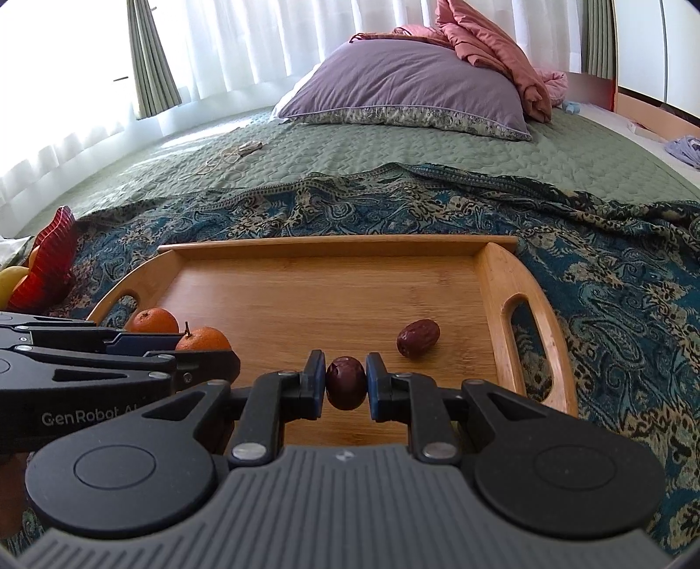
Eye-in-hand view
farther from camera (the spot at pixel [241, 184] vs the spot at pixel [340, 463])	The spot at pixel [241, 184]
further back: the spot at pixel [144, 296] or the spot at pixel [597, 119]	The spot at pixel [597, 119]
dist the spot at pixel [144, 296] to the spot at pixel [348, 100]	71.1 centimeters
